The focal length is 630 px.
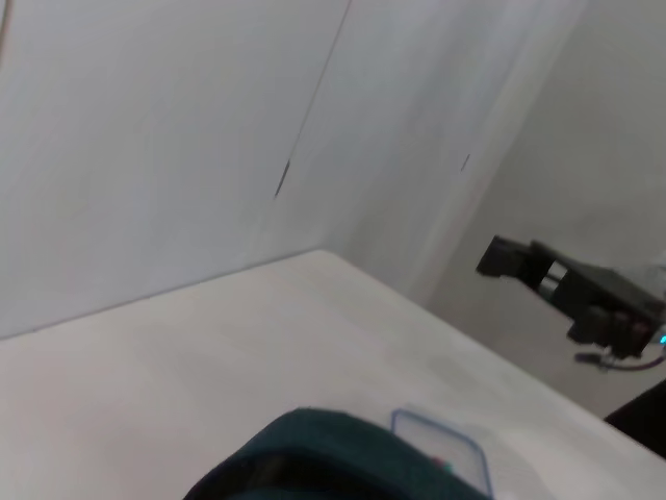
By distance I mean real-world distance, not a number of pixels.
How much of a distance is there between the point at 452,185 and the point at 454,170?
59 mm

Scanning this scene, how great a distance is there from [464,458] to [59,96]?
490mm

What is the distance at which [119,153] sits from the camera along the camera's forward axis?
1.650 ft

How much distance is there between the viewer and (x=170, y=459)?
0.479m

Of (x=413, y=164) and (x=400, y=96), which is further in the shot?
(x=413, y=164)

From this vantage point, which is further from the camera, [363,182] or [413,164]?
[413,164]

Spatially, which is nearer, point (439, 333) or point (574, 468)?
point (574, 468)

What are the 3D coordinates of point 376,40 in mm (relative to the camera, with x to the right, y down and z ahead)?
(59, -251, 751)

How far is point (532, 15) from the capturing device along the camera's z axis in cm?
120.5

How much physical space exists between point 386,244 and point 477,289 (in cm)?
63.8

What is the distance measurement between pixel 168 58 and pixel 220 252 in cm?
26.9

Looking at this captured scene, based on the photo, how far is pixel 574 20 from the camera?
5.009 feet

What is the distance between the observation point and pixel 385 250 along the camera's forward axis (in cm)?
123.9

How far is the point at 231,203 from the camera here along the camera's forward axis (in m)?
0.678

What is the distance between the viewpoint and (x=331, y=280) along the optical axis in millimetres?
882

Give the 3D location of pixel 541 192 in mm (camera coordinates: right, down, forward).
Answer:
(557, -158, 1649)

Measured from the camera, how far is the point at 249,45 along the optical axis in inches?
22.20

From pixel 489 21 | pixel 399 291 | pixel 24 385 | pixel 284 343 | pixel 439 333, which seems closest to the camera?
pixel 24 385

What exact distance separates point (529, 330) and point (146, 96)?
1.448 m

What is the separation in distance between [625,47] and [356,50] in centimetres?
107.6

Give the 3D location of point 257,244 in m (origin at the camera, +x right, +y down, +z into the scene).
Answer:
(-0.085, -0.011, 0.780)

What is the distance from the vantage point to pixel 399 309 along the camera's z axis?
890 mm

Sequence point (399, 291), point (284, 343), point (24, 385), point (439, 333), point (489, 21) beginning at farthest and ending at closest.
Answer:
1. point (399, 291)
2. point (489, 21)
3. point (439, 333)
4. point (284, 343)
5. point (24, 385)
